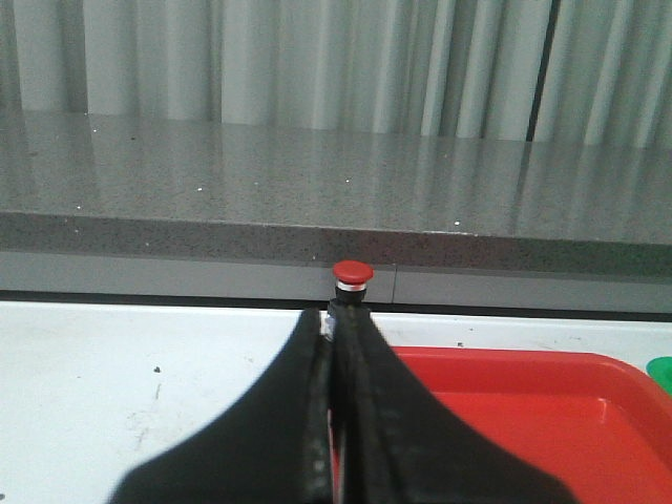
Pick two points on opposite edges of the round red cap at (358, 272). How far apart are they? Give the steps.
True size ≈ 3.7 cm
Edges: (333, 272), (373, 272)
Size in the image = 373 - 333 = 40 px
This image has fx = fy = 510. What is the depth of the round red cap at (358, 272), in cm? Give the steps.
Depth = focal length * true size / size in the image = 510 * 3.7 / 40 = 47.2 cm
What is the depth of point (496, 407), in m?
0.41
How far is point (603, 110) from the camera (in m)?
1.04
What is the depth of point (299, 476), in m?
0.06
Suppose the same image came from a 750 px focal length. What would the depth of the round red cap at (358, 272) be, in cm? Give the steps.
Depth = focal length * true size / size in the image = 750 * 3.7 / 40 = 69.4 cm
